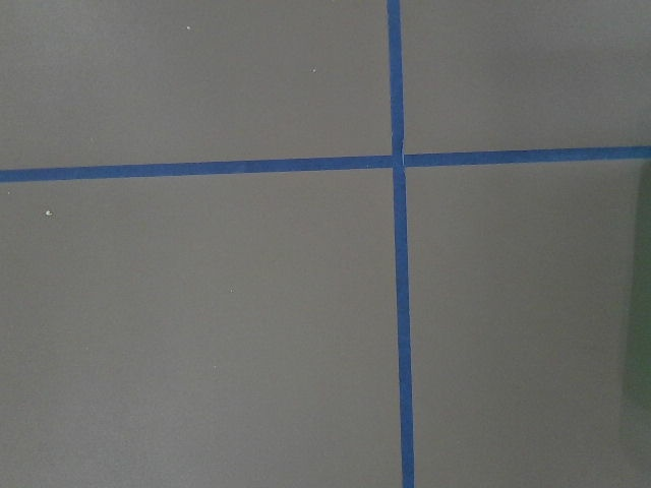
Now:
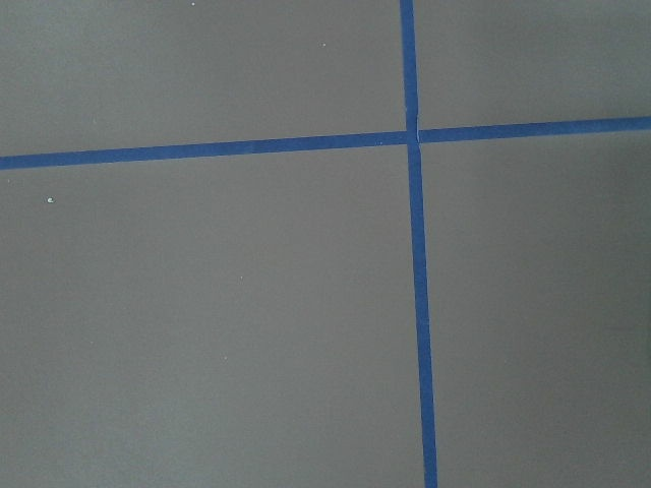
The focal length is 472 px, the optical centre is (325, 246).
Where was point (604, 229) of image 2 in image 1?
[579, 253]
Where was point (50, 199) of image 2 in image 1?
[48, 212]
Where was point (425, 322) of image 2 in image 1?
[406, 338]
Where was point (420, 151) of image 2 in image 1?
[405, 175]
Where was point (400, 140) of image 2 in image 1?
[386, 164]
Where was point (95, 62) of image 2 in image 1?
[93, 81]
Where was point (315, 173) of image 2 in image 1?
[304, 193]
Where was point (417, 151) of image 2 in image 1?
[402, 175]
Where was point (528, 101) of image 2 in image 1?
[510, 128]
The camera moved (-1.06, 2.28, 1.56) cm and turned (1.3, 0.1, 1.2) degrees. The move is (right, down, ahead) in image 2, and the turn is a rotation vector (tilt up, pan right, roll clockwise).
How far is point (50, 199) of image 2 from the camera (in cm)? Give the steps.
Same point in image 1: (48, 212)
Lens distortion: small
Without the rotation = (48, 212) rotated by (-1.3, -0.1, -1.2) degrees = (47, 229)
Shift in y = 229 - 199 = 30 px
Pixels from centre = 229 - 246 = -17 px
Depth = (focal length * move down - pixels from centre * move ahead) / shift = (472 * 2.28 - (-17) * 1.56) / 30 = (1076.16 - (-26.52)) / 30 = 1102.68 / 30 = 36.8 cm
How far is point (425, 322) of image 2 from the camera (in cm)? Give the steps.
Same point in image 1: (406, 338)
Lens distortion: small
Without the rotation = (406, 338) rotated by (-1.3, -0.1, -1.2) degrees = (408, 347)
Shift in y = 347 - 322 = 25 px
Pixels from centre = 347 - 246 = 101 px
Depth = (focal length * move down - pixels from centre * move ahead) / shift = (472 * 2.28 - 101 * 1.56) / 25 = (1076.16 - 157.56) / 25 = 918.6 / 25 = 36.7 cm
